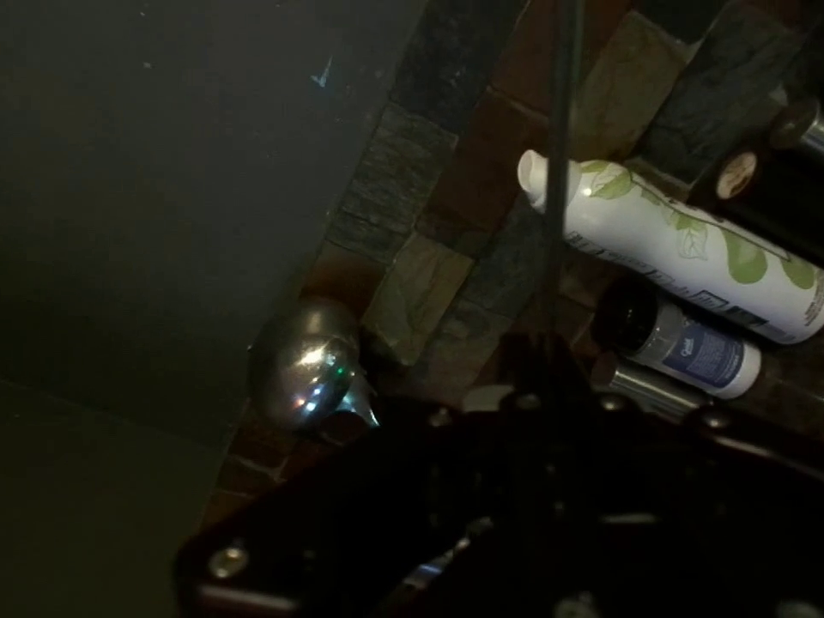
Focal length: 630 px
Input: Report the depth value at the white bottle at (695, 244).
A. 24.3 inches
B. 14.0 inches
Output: B. 14.0 inches
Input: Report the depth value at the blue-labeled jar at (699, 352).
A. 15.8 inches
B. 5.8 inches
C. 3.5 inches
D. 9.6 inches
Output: A. 15.8 inches
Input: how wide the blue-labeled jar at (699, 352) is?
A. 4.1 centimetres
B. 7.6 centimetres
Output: A. 4.1 centimetres
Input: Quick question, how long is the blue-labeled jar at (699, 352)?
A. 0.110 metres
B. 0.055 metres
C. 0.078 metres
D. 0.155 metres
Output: A. 0.110 metres
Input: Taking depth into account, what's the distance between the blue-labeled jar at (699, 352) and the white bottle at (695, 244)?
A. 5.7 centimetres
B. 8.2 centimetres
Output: B. 8.2 centimetres
